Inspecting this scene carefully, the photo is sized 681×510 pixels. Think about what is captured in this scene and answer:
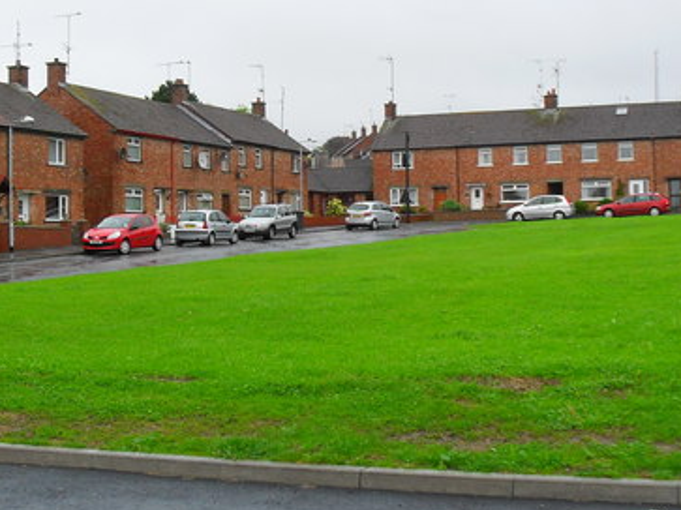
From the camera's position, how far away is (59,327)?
47.8ft

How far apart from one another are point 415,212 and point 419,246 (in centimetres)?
4001

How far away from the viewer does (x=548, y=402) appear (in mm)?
9135

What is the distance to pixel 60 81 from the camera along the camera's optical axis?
57.1 meters

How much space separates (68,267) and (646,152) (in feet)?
166

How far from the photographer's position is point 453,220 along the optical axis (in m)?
65.7

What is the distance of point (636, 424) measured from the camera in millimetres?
8388

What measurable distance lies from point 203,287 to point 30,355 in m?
7.15

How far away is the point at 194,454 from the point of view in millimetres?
8329

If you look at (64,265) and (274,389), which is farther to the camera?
(64,265)

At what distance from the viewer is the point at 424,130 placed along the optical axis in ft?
259

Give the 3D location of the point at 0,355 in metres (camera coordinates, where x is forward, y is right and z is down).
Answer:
(12.38, -4.20, 1.24)

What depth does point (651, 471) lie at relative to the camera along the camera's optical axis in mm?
7399

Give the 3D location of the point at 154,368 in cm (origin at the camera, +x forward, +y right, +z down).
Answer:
(1124, -208, 127)

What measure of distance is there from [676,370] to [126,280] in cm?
1492

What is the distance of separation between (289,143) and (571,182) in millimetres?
21355

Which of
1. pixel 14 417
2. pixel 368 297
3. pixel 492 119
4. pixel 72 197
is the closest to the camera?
pixel 14 417

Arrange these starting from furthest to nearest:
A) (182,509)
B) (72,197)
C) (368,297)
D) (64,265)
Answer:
(72,197) > (64,265) > (368,297) > (182,509)

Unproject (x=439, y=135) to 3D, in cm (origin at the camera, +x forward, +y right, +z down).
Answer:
(7748, 777, -931)

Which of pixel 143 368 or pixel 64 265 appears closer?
pixel 143 368

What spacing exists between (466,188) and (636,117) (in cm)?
1347

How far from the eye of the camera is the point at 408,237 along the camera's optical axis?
40176 millimetres

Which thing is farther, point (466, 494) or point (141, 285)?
point (141, 285)
